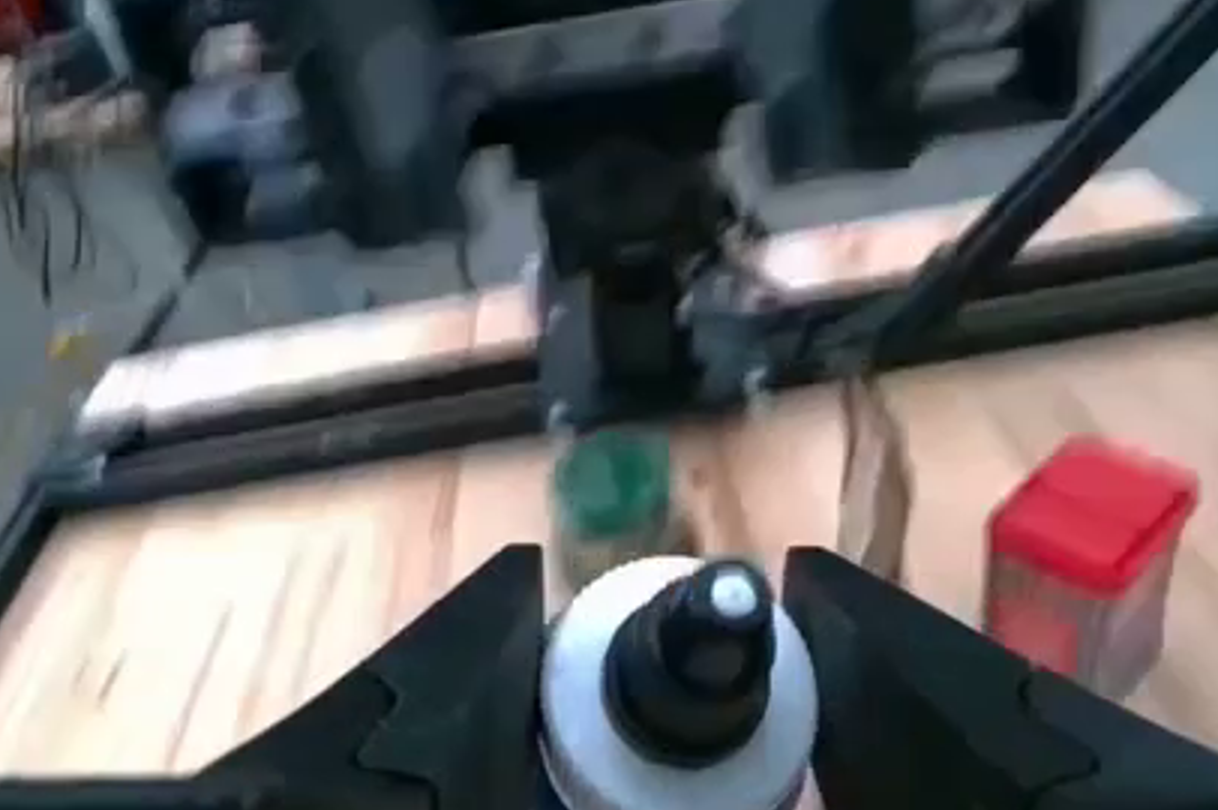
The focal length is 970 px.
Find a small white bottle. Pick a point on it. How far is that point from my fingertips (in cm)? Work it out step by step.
Where the fingertips would meet: pixel (671, 598), depth ~ 11.0 cm
Small white bottle: pixel (670, 721), depth ~ 8.4 cm
Forward = object depth - fingertip depth = 8.4 - 11.0 = -2.6 cm
Right of the fingertips ~ -0.2 cm
Down from the fingertips ~ 0.6 cm
Straight-line distance = sqrt(forward**2 + right**2 + down**2) = sqrt((-2.6)**2 + (-0.2)**2 + 0.6**2) = 2.7 cm
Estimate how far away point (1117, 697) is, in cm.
34.4
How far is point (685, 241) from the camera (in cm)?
49.4
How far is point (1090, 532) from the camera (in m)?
0.310
